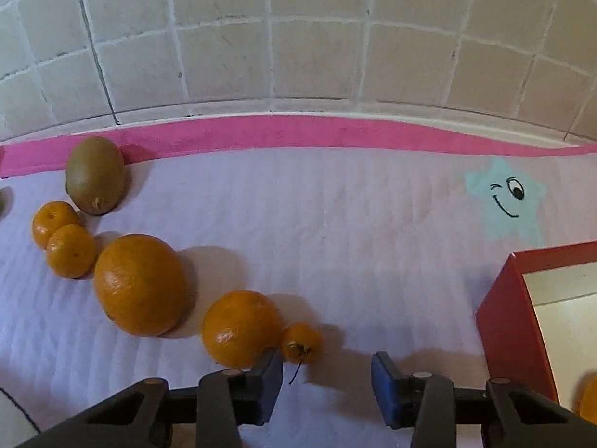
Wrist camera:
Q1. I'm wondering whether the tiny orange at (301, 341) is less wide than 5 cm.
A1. yes

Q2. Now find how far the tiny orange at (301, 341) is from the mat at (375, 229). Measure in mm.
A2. ~97 mm

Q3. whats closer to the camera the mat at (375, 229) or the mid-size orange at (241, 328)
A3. the mid-size orange

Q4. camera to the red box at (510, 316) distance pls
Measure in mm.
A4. ~157 mm

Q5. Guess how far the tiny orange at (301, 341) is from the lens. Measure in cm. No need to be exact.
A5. ~17 cm

